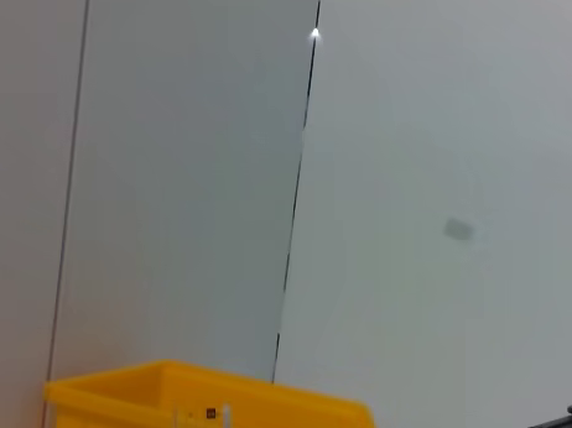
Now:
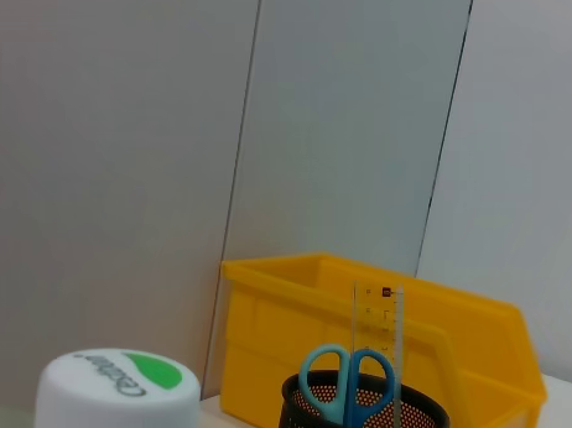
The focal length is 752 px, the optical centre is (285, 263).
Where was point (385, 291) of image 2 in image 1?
[210, 412]
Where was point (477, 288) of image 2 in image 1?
[335, 378]
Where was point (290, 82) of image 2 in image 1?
[118, 184]
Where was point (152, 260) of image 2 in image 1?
out of view
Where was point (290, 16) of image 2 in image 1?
[113, 118]
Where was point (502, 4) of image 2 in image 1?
[336, 100]
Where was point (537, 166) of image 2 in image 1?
[382, 253]
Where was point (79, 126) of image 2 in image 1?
out of view
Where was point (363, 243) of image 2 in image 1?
[214, 342]
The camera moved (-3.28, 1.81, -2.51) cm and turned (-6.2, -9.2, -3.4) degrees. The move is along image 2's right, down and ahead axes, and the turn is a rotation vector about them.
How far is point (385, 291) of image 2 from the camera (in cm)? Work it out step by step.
In image 1: (210, 412)
Lens distortion: small
With the camera's turn undone = (210, 412) rotated by (6.2, 9.2, 3.4) degrees = (325, 327)
Parallax in x = 325 - 385 = -60 px
Pixels from centre = 325 - 285 = 40 px
Depth = (focal length · move right - pixels from centre · move ahead) / parallax = (752 · (-3.28) - 40 · (-2.51)) / (-60) = (-2466.56 - (-100.4)) / (-60) = -2366.16 / (-60) = 39.4 cm
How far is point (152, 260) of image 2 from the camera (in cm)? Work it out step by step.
In image 1: out of view, so can't triangulate
Estimated depth ≈ 52.8 cm
